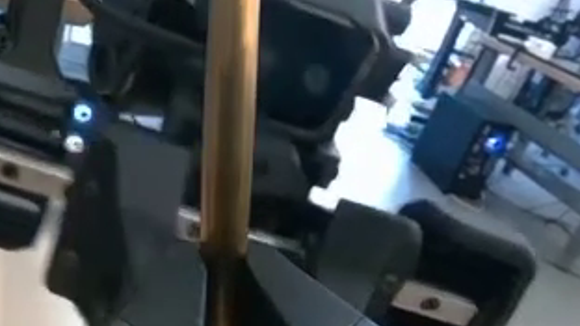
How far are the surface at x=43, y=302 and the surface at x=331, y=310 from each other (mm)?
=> 468 millimeters.
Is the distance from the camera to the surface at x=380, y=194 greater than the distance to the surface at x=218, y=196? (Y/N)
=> Y.
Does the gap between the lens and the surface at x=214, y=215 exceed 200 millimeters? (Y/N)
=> N.
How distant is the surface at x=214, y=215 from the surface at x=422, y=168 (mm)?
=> 3902 millimeters.
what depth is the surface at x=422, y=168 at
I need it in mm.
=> 3919 millimeters.
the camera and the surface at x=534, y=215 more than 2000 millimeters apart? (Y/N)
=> Y.
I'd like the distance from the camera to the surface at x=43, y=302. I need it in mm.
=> 485 millimeters.
